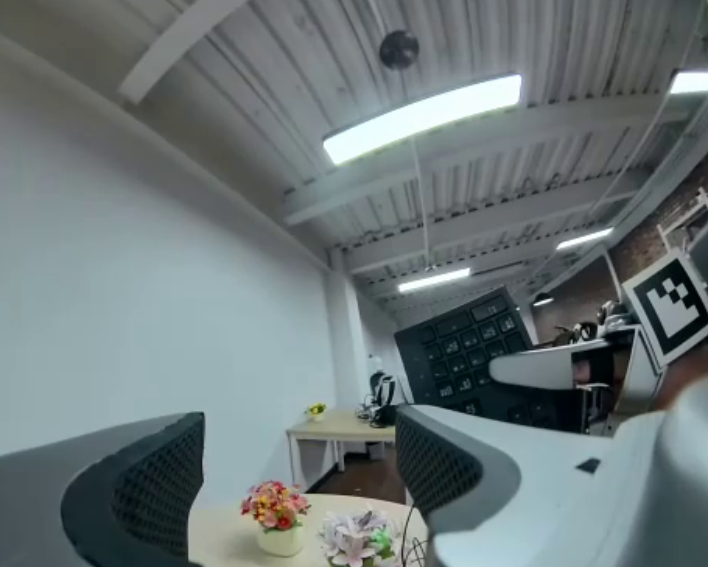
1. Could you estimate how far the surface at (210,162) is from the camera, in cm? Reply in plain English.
Measured from the camera, the surface at (210,162) is 135.8 cm away.
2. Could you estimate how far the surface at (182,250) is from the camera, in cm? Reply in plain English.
Measured from the camera, the surface at (182,250) is 113.5 cm away.
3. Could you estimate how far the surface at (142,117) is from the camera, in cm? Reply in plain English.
Measured from the camera, the surface at (142,117) is 83.6 cm away.
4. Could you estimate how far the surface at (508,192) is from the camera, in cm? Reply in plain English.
Measured from the camera, the surface at (508,192) is 291.5 cm away.
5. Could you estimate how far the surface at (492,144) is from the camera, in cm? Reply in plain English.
Measured from the camera, the surface at (492,144) is 173.0 cm away.
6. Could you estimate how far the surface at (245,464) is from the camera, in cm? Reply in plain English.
Measured from the camera, the surface at (245,464) is 116.9 cm away.
